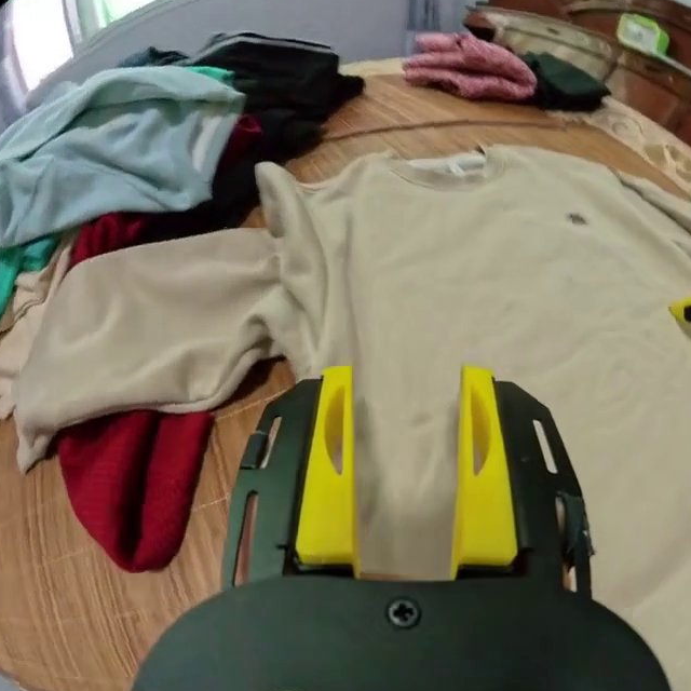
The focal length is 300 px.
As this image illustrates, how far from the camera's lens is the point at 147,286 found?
358 millimetres

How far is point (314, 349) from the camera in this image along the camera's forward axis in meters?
0.30

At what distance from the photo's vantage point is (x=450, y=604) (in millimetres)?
40

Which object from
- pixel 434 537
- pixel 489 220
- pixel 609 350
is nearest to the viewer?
pixel 434 537

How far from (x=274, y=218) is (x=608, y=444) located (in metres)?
0.49

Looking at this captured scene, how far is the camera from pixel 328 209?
45.5 centimetres

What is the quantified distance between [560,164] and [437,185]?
31.5cm

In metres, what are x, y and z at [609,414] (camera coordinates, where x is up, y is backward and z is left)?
(-0.067, -0.232, -0.271)

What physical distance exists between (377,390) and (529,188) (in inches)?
18.77

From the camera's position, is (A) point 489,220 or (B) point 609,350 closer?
(B) point 609,350

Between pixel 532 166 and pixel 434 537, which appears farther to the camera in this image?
pixel 532 166

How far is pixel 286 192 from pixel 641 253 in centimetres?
56.5

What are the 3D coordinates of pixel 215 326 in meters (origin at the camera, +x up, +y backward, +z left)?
(0.024, -0.347, 0.153)

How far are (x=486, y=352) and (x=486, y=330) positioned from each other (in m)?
0.03

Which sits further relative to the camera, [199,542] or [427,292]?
[427,292]

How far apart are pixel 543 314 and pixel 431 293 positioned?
0.434 feet

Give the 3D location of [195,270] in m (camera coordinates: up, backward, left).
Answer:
(0.102, -0.388, 0.203)

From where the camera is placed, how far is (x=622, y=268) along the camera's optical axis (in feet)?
1.04

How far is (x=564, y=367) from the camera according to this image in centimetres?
26.4

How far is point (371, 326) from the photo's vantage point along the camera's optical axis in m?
0.32

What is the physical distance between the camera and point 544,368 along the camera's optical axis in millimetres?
267

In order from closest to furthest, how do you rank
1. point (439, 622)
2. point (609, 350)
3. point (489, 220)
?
1. point (439, 622)
2. point (609, 350)
3. point (489, 220)

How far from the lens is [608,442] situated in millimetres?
218
